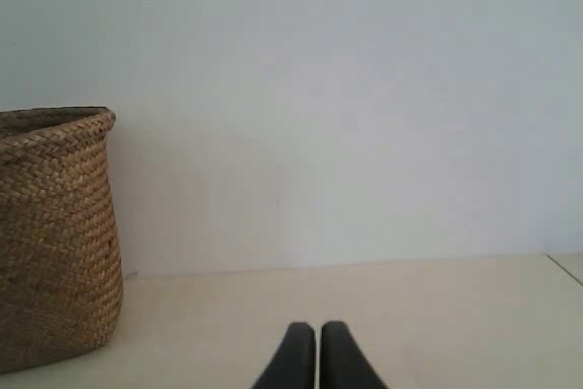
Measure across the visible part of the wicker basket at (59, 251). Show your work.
Real span: about 29.4 cm
Opposite edges: (61, 108), (61, 359)
Apparent span = 359 - 108 = 251 px
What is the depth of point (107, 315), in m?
0.542
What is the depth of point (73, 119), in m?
0.607
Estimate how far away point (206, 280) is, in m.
0.699
